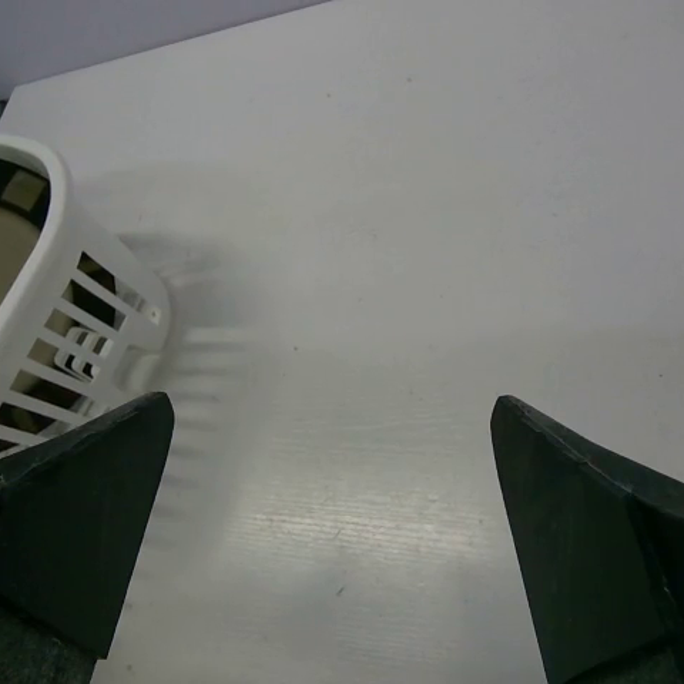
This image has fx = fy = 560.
left or right of the gripper, the white dish rack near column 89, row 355?
(A) right
(B) left
=> B
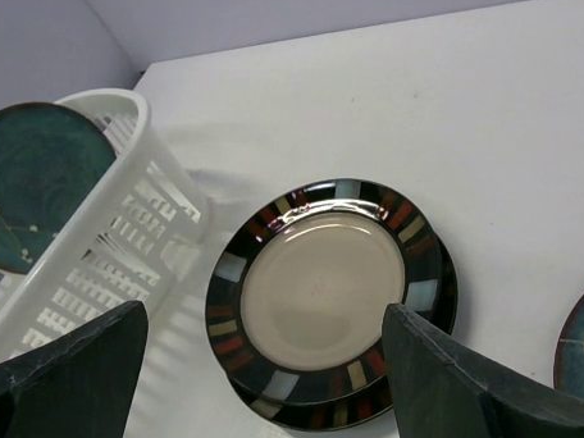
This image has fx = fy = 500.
left or right of the gripper, the black-rimmed plate near column 305, row 279?
(A) left
(B) right
=> B
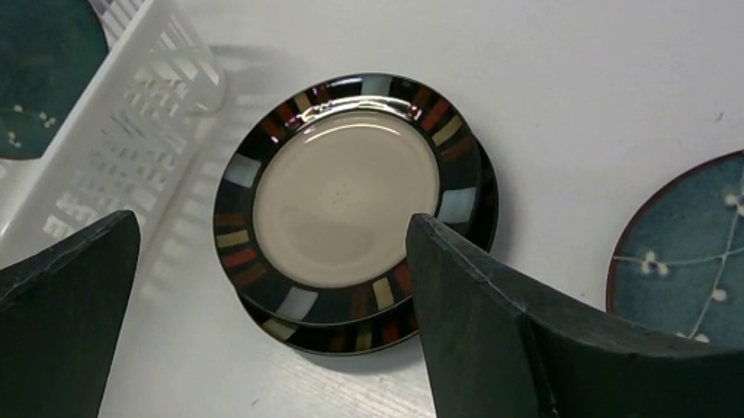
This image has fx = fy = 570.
left or right of the gripper, the black-rimmed plate near column 326, row 182?
(A) right
(B) left
=> A
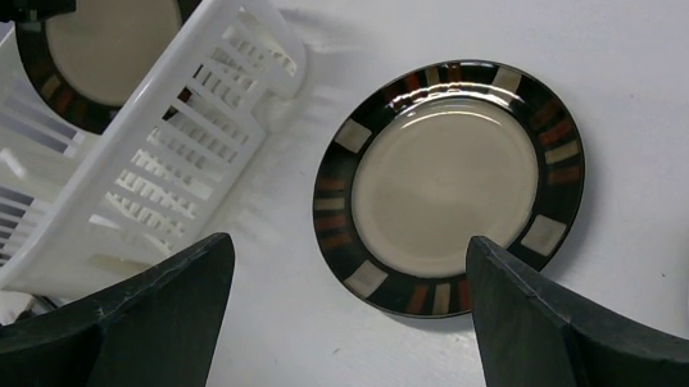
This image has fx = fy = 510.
left or right of the gripper, the black-rimmed plate near column 465, row 148?
(A) right
(B) left
=> A
